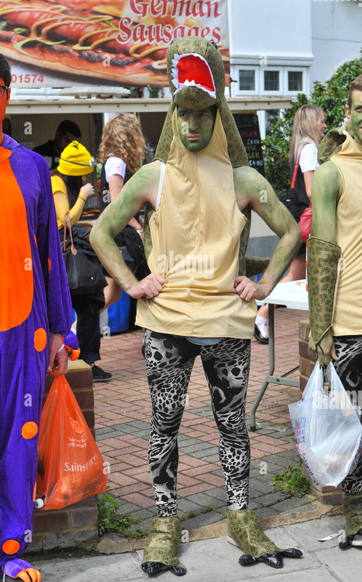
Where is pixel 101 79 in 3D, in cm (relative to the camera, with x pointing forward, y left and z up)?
(913, 89, 237)

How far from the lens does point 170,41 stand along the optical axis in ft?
30.7

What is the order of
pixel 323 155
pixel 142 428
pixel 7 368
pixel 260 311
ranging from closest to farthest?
pixel 7 368 < pixel 323 155 < pixel 142 428 < pixel 260 311

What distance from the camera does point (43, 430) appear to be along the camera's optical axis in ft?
10.8

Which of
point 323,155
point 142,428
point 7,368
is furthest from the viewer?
point 142,428

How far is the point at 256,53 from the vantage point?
1568 centimetres

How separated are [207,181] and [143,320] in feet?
2.03

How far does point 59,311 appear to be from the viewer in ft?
10.5

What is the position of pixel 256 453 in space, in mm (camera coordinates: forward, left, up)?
(4750, -441, -946)

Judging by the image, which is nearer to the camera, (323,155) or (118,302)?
(323,155)

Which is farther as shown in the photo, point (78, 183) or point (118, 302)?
point (118, 302)

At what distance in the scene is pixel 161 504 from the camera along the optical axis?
3.49 meters

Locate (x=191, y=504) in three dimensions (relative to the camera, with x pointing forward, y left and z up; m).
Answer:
(4.06, -0.05, -1.07)

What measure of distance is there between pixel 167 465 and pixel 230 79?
19.7 ft

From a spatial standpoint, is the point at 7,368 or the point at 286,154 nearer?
the point at 7,368

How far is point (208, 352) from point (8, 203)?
0.99m

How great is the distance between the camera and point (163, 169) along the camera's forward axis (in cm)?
326

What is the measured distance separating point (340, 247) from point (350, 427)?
0.76m

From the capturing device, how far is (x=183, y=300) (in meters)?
3.22

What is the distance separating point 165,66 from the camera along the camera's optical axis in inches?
374

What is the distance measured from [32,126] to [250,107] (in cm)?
399

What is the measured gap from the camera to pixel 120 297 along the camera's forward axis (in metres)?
6.91

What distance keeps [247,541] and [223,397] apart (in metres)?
0.62
